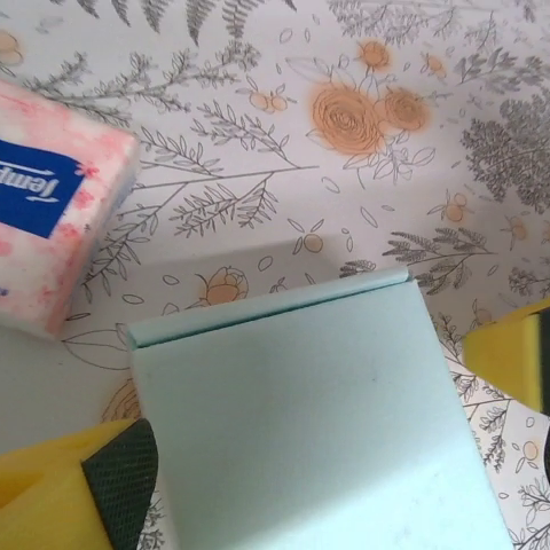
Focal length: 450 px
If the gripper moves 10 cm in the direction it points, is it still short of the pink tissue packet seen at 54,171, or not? no
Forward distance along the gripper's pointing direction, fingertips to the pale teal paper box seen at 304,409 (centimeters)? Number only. 3.5
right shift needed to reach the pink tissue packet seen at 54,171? no
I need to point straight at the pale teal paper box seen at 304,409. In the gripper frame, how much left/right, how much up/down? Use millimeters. left by 13 / down by 25
